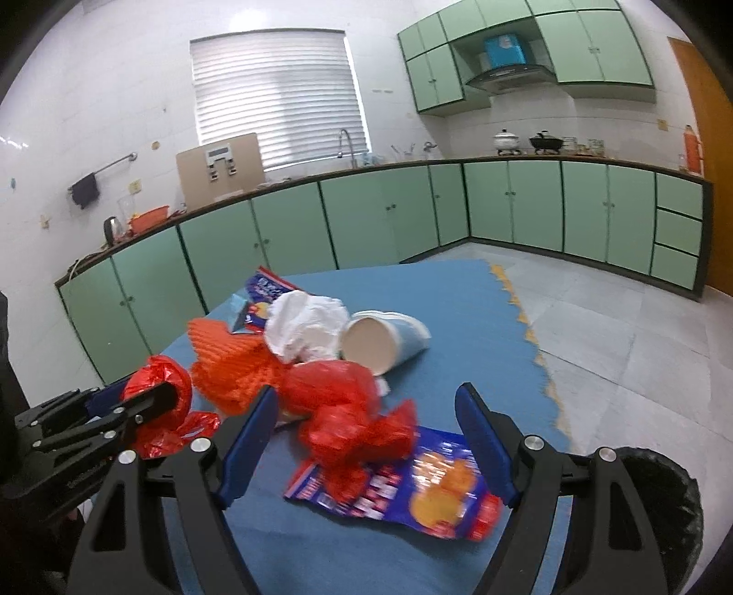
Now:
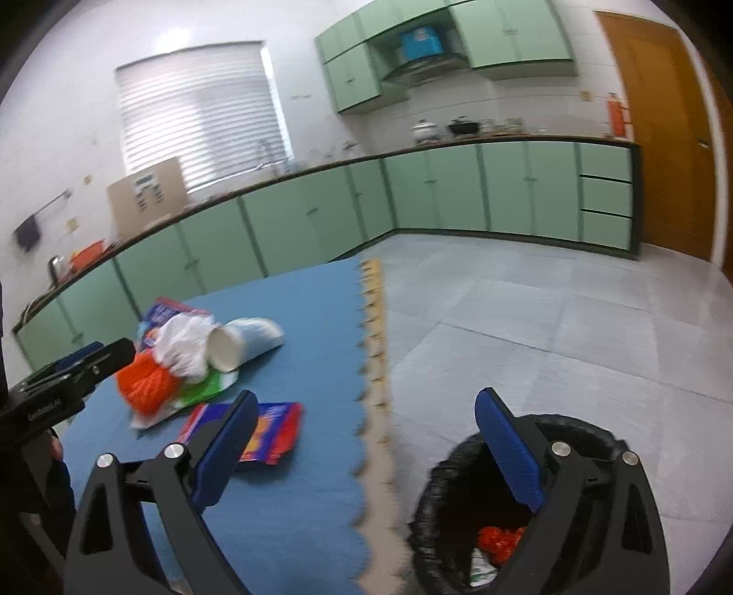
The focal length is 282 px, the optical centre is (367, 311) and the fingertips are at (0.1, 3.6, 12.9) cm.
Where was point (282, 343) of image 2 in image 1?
[427, 347]
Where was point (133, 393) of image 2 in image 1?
[237, 392]
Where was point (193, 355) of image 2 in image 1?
[325, 349]
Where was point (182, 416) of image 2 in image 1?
[293, 430]
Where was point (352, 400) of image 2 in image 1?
[547, 426]
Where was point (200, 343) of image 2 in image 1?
[333, 334]
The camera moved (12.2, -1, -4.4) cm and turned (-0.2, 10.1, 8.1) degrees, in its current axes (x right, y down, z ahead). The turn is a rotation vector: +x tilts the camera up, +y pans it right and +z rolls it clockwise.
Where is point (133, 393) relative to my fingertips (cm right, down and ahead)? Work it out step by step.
Same point in image 1: (237, 392)
Lens distortion: too large to triangulate
Estimated depth: about 21.1 cm
Right of the camera: about -24.8 cm
Down from the camera: about 8.6 cm
Offset = (right, down, depth) - fingertips = (-24.8, 8.6, 21.1) - (0.1, 3.6, 12.9) = (-24.9, 5.0, 8.2) cm
Would the fingertips close on that exact spot? no
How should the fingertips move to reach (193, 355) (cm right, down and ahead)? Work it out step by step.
Same point in image 1: (325, 349)
Lens distortion: too large to triangulate
Estimated depth: about 26.3 cm
Right of the camera: about -19.0 cm
Down from the camera: about 4.8 cm
Offset = (right, down, depth) - fingertips = (-19.0, 4.8, 26.3) - (0.1, 3.6, 12.9) = (-19.1, 1.2, 13.4) cm
Would the fingertips close on that exact spot? no
